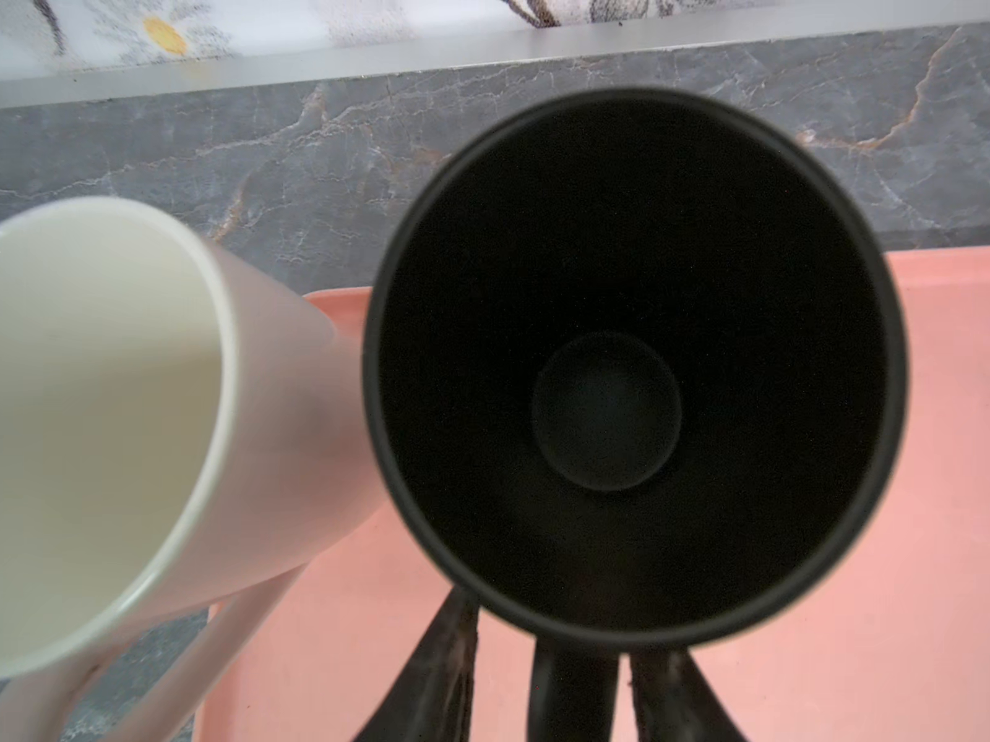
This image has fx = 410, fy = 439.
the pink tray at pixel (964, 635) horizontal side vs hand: right
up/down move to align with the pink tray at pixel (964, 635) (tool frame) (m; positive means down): +0.052
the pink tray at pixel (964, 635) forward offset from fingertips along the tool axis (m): 0.024
